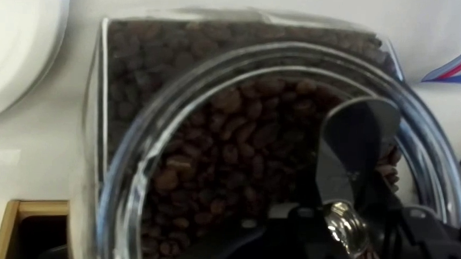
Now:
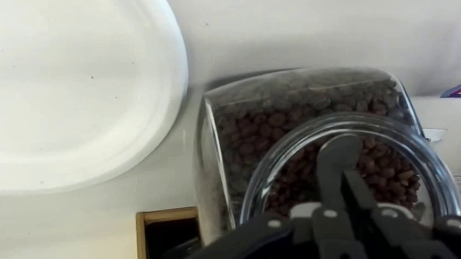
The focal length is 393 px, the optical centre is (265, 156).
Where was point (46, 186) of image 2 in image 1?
out of view
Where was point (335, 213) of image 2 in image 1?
on the gripper
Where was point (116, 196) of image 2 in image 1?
out of view
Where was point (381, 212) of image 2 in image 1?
on the gripper
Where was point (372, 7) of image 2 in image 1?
out of view
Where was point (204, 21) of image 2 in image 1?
out of view
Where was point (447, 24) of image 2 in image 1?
out of view
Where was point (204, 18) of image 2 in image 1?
out of view
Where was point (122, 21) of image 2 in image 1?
out of view
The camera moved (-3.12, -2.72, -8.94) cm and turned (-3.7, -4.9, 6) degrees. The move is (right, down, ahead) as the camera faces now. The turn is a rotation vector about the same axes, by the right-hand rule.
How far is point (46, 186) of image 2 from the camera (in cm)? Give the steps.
Same point in image 1: out of view, so can't triangulate
Estimated depth ≈ 31.8 cm
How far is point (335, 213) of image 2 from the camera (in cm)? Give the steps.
Same point in image 1: it moves with the camera, so can't triangulate
Estimated depth ≈ 12.8 cm
